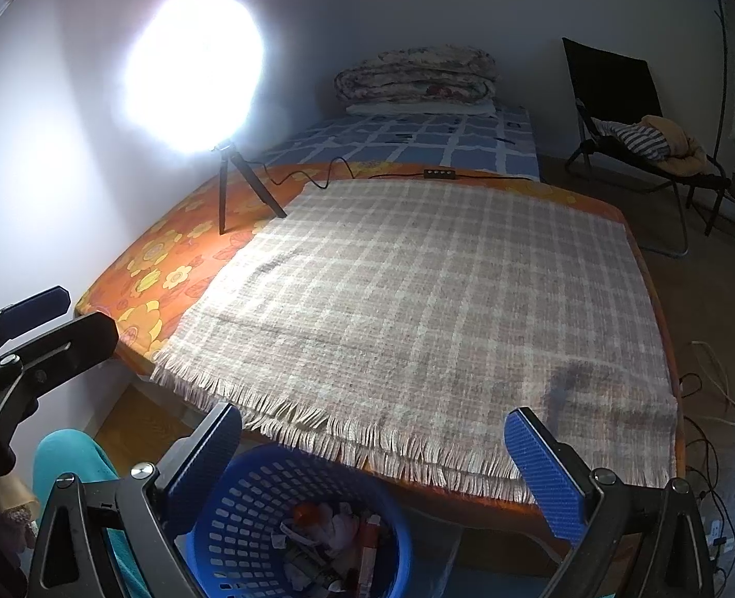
From the viewpoint of this photo, the blue plastic basket located at column 244, row 517 is 34.2 centimeters away.
The distance separating the checked beige blanket located at column 446, row 305 and the tripod located at column 223, row 190 is roughly 47.6 centimeters.
The scene depth at the checked beige blanket located at column 446, row 305 is 37.4 centimeters.
When the spot at column 595, row 207 and the spot at column 407, row 563 are compared by distance to the camera, the closer is the spot at column 407, row 563.
By my estimate, the spot at column 418, row 304 is 38.0 centimeters from the camera.
Comparing how far the tripod located at column 223, row 190 and the spot at column 271, row 316 are from the camera, the farther is the tripod located at column 223, row 190.
